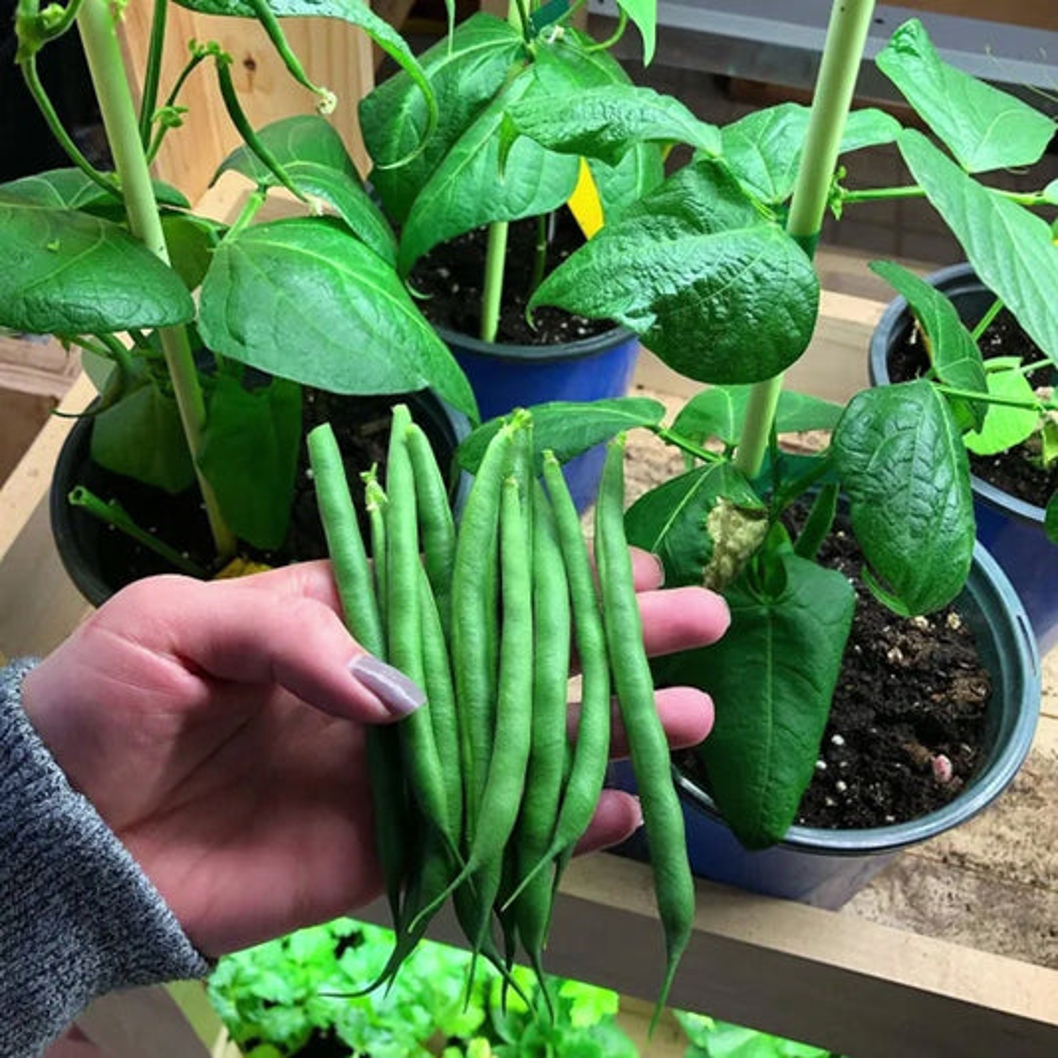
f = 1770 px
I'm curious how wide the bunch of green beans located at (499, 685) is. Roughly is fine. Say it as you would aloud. seven centimetres
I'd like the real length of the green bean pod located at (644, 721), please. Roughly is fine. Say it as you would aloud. fifteen centimetres
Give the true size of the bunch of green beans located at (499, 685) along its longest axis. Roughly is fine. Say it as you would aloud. sixteen centimetres
